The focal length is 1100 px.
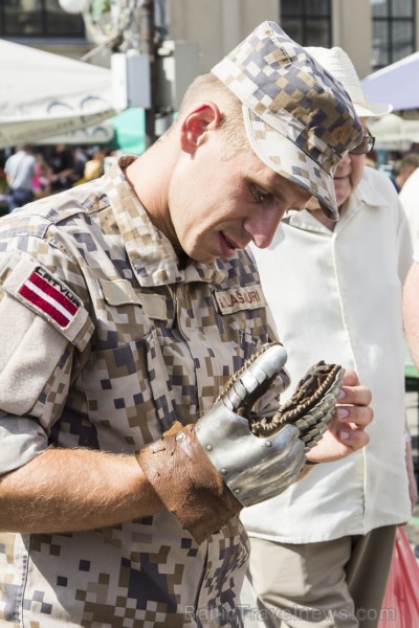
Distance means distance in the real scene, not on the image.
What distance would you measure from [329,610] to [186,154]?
6.24 ft

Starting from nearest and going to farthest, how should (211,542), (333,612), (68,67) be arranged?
(211,542) → (333,612) → (68,67)

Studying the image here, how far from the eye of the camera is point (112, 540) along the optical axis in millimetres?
2018

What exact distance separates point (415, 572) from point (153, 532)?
1890 mm

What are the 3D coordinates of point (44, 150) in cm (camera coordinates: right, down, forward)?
(-337, -335, 2255)

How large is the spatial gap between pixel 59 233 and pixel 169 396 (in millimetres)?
372

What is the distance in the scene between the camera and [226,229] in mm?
2057

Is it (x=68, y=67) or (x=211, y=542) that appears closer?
(x=211, y=542)

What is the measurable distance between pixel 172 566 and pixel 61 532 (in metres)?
0.28

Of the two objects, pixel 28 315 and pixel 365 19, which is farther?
pixel 365 19

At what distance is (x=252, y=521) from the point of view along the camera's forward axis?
3465 millimetres

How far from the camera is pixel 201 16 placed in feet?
89.2

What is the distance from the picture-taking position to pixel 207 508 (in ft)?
6.04

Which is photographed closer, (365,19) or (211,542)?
(211,542)

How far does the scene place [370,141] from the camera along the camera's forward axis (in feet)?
12.0

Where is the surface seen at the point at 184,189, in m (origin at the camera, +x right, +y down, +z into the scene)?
(-0.05, -0.23, 2.06)

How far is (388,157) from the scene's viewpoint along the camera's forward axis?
21.3 meters

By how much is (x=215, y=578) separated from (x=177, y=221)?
708mm

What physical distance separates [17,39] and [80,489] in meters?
26.8

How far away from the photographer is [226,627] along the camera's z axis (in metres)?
2.23

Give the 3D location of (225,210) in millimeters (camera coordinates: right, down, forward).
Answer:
(30, -189, 2018)

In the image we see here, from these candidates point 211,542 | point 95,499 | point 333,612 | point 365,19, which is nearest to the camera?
point 95,499

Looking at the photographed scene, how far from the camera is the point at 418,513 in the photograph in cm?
580
